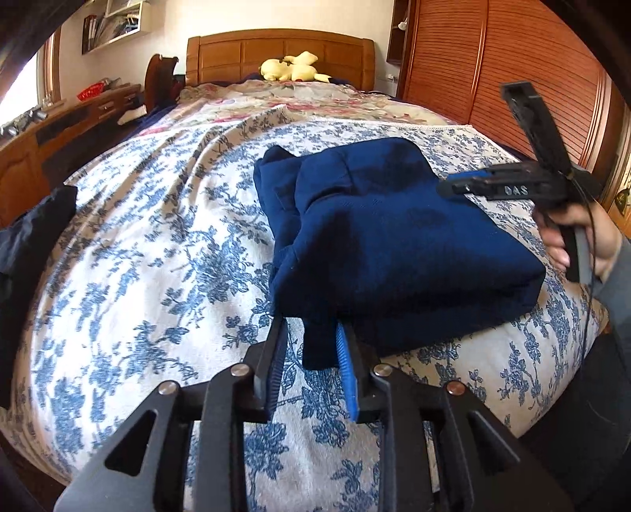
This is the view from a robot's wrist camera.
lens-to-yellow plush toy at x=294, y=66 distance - 1.246 metres
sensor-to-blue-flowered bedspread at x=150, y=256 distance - 0.199 metres
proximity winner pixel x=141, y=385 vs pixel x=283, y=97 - Pixel x=141, y=385
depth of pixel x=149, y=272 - 0.177 metres
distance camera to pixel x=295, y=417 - 0.104 metres
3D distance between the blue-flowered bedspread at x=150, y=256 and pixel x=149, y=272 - 0.030 metres
